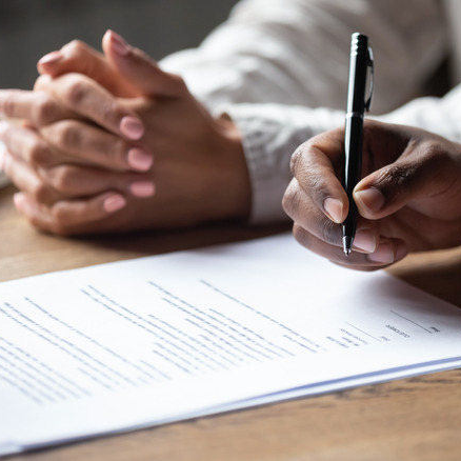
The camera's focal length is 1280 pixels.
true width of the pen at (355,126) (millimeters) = 9
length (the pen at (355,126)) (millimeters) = 132
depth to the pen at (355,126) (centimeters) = 76.0
